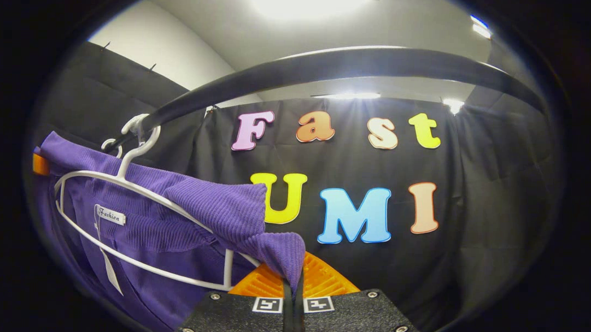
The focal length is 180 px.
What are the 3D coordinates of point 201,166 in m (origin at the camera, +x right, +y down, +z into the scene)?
(-0.674, -0.001, 1.134)

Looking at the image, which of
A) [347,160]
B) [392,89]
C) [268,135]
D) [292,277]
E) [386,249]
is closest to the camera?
[292,277]

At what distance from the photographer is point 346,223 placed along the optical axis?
0.782m

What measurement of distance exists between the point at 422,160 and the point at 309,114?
0.783 metres

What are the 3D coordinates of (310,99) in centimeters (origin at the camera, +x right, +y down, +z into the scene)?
(11.2, -54.6, 118.9)

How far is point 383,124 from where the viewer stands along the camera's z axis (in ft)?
3.162

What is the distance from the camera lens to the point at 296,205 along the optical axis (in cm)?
88.6

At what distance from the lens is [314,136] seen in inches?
40.92

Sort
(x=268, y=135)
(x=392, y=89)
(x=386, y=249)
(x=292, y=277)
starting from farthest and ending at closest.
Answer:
(x=392, y=89) → (x=268, y=135) → (x=386, y=249) → (x=292, y=277)

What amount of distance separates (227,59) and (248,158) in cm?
195.4

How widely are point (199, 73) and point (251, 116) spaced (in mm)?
1212

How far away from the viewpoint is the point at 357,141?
95.5 centimetres

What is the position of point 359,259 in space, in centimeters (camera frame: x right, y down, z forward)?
(31.2, 51.3, 69.9)

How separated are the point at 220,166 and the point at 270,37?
1837 mm

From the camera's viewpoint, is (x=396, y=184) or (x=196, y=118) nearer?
(x=396, y=184)

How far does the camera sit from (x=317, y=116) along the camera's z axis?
110.1cm

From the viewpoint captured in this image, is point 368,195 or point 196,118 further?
point 196,118

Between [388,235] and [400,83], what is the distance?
105.13 inches

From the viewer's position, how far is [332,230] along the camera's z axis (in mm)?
784

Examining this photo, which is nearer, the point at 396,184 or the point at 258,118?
the point at 396,184

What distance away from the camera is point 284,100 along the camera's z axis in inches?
48.71

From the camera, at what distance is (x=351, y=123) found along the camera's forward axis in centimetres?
101.9

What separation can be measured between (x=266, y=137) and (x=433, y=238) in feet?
4.029
